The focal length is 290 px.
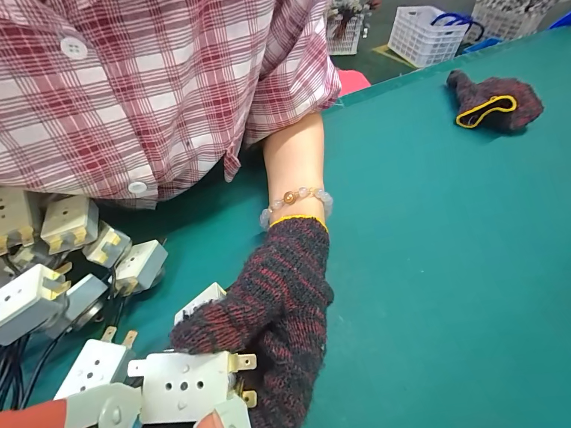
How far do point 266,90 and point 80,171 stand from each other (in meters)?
0.157

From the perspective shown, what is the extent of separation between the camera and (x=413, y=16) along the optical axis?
219.0cm

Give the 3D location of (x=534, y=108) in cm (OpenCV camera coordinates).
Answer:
(33.1, -14.0, 38.2)

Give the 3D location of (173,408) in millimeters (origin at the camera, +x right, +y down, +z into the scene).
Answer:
(-49, 84, 124)

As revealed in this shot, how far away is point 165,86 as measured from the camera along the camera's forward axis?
191mm

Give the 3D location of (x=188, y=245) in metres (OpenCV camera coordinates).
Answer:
(-0.091, 0.029, 0.269)

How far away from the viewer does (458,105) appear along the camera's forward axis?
0.435 m

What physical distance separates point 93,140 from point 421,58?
2.484 metres

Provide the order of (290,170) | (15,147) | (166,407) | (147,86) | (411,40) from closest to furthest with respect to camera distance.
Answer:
(166,407) < (15,147) < (147,86) < (290,170) < (411,40)

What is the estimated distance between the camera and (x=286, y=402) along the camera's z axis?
134mm

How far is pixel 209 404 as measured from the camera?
0.408ft

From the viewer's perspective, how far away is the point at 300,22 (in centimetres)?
24.5

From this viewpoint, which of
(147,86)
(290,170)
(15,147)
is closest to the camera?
(15,147)

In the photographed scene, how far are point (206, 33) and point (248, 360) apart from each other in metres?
0.205

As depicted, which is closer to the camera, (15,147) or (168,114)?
(15,147)

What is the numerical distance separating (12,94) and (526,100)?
1.785 feet

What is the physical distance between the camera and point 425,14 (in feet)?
7.075

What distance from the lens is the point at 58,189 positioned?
17.7 cm

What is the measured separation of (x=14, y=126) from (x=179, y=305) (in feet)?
0.524

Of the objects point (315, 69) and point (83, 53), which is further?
point (315, 69)

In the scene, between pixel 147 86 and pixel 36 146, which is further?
pixel 147 86

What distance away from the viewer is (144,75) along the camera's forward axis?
185 millimetres
